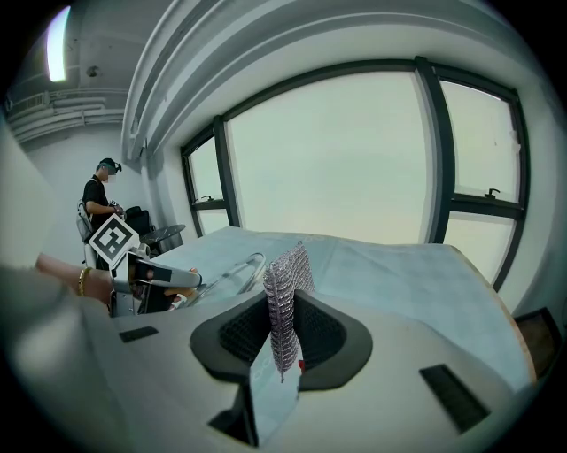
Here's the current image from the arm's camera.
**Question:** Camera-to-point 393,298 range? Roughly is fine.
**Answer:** approx. 24 cm

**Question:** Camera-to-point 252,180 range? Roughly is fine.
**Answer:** approx. 117 cm

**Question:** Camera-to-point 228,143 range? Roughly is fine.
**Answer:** approx. 115 cm

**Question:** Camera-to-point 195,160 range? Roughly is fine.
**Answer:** approx. 150 cm

